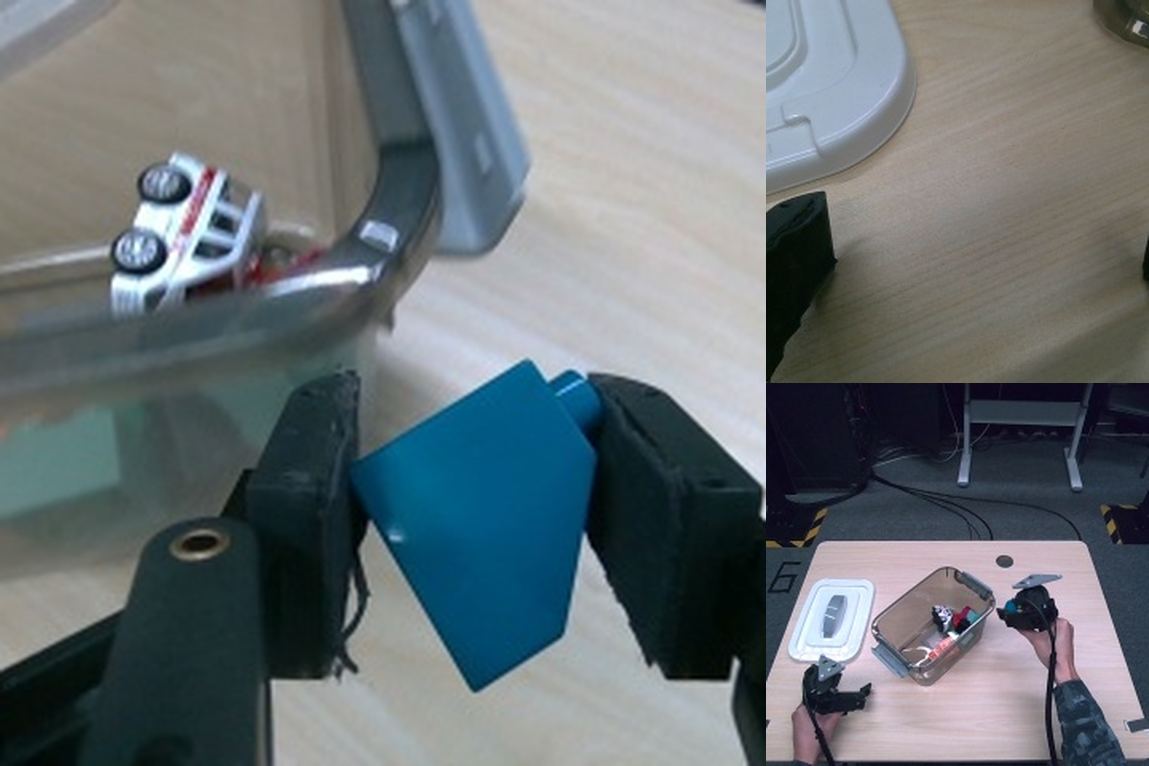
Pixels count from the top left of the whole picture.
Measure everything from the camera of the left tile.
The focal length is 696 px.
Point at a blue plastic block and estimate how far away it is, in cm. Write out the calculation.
Location: (480, 528)
Opposite edges: (444, 410), (567, 619)
Size in pixels = sqrt((567 - 444)**2 + (619 - 410)**2) = 243 px
Actual size ~ 3.1 cm
Depth = focal length * actual size / size in pixels = 696 * 3.1 / 243 = 8.9 cm
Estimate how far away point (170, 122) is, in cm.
31.4
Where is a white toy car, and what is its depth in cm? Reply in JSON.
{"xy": [183, 218], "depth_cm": 22.3}
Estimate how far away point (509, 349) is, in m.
0.249
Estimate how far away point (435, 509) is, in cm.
9.0
